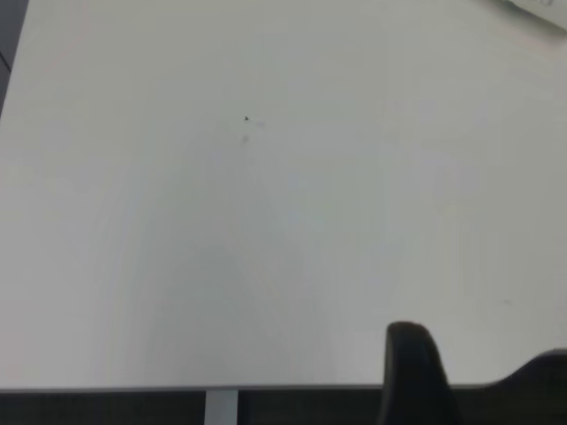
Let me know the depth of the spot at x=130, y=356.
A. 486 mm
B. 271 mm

A.

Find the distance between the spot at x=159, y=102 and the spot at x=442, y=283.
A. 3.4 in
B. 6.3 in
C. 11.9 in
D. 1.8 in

C.

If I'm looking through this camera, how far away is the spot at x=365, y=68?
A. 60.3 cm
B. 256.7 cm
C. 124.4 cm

A.

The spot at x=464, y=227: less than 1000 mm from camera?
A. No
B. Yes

B.

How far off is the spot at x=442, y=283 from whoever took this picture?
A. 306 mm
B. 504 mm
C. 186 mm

B.

